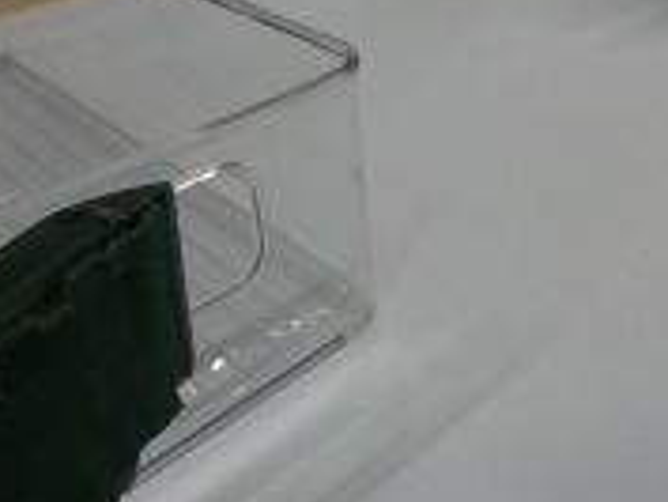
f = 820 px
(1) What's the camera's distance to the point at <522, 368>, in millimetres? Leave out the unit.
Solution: 210
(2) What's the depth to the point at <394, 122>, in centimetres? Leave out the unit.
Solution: 32
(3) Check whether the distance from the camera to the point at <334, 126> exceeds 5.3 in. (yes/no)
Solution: Yes
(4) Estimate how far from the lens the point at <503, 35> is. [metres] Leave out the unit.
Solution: 0.38
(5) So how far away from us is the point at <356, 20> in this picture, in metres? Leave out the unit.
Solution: 0.40
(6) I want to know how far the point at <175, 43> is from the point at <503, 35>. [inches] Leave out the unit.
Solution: 7
